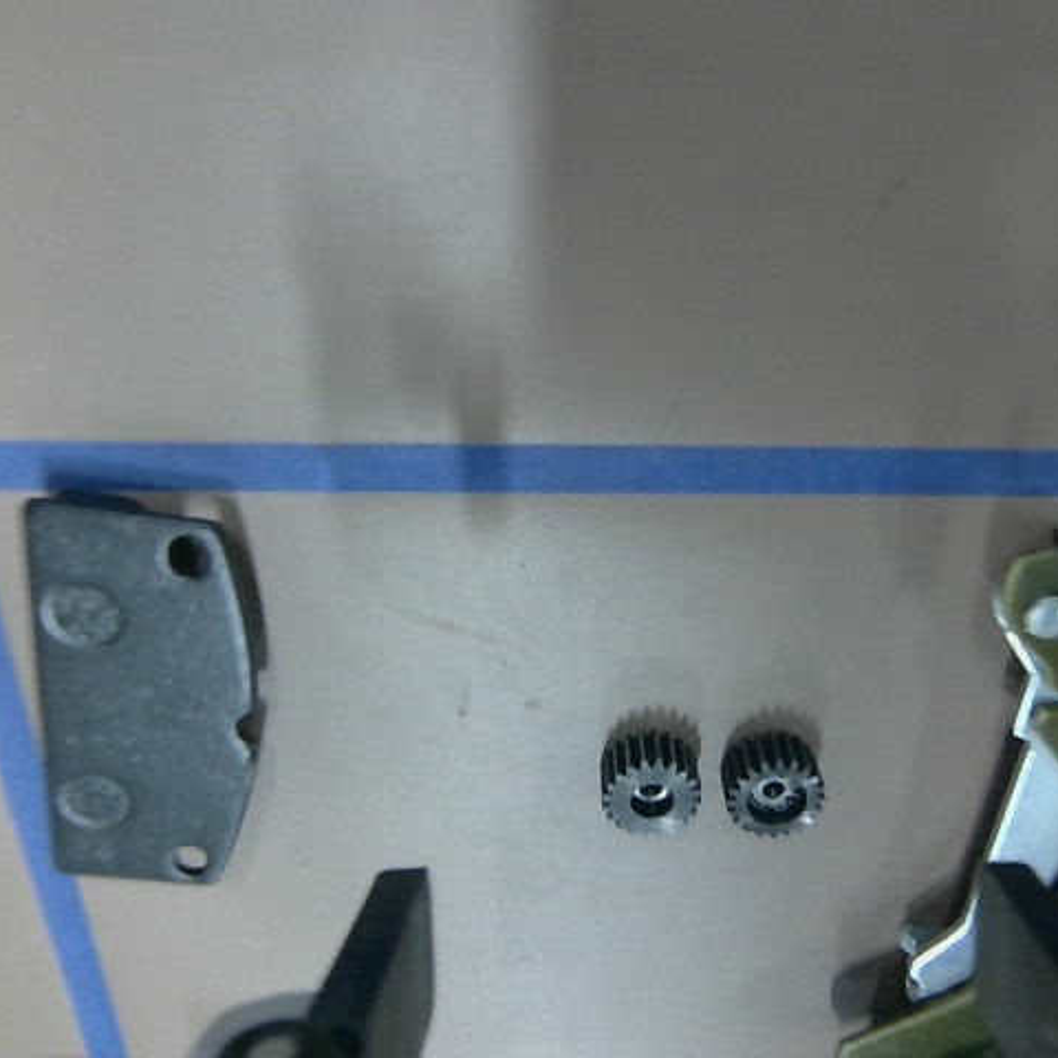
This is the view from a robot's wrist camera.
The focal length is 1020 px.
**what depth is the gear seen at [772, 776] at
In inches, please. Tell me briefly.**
The distance from the camera to the gear seen at [772, 776] is 8.6 inches.

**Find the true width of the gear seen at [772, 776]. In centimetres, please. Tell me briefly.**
The estimated width of the gear seen at [772, 776] is 2.1 centimetres.

